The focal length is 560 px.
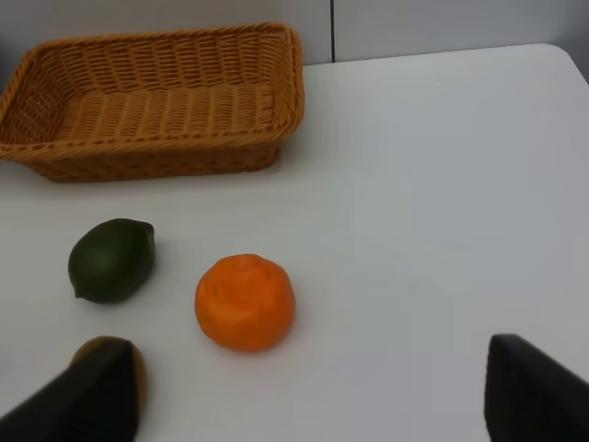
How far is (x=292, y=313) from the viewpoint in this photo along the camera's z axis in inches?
15.91

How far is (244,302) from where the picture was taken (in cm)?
38.2

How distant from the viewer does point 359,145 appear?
1.906 feet

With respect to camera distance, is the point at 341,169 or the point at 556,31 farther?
the point at 556,31

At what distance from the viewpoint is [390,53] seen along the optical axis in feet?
2.28

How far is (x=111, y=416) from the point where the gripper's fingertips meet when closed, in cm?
4.0

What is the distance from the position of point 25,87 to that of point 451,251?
0.46m

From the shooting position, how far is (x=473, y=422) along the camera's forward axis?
14.83 inches

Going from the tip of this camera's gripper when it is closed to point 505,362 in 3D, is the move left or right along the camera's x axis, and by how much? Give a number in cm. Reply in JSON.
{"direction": "right", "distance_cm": 3.8}

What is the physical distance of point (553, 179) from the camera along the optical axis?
53.0 centimetres

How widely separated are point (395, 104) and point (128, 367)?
55.5 cm

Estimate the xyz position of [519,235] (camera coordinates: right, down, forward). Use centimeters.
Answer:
(19.2, 1.2, 48.5)

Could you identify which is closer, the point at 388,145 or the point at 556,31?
the point at 388,145

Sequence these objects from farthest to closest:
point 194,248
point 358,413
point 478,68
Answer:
point 478,68 > point 194,248 > point 358,413

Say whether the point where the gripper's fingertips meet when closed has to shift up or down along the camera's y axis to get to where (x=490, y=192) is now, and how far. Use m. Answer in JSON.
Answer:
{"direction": "up", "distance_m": 0.057}

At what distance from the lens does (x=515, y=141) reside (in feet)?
1.87

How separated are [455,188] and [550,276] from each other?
0.394 feet

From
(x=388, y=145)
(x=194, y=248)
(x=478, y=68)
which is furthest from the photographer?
(x=478, y=68)

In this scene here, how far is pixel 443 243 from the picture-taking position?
19.06 inches

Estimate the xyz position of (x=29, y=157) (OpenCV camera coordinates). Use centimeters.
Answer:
(-23.5, -5.6, 50.0)

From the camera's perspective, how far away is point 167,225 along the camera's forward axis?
0.52 m

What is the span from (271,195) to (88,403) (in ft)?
1.47

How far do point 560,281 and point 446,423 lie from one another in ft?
0.51

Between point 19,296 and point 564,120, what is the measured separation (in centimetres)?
54.9

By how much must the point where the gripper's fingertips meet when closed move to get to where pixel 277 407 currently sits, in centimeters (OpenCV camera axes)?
(-1.6, 9.9, 27.2)

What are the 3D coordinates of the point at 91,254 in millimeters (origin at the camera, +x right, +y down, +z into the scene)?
(-155, 25, 427)
